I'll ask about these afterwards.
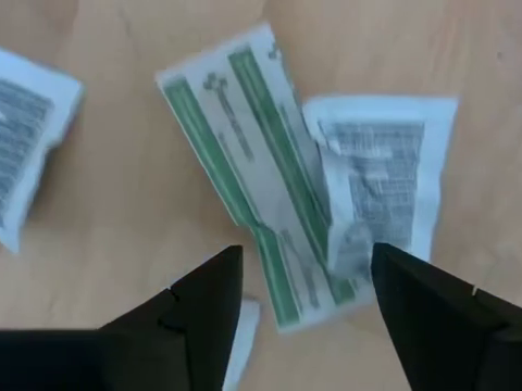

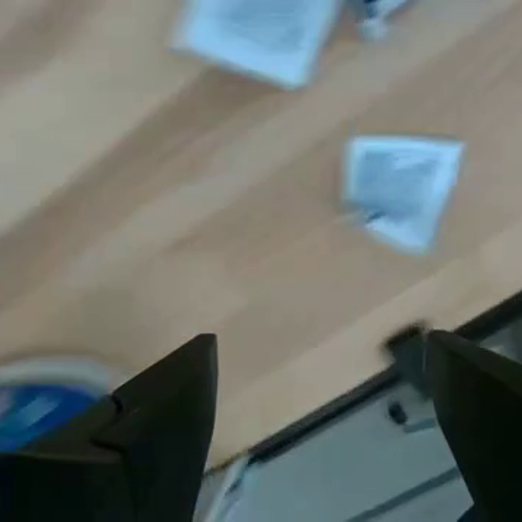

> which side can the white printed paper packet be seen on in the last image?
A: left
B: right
B: right
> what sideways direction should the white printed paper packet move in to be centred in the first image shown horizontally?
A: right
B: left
A: right
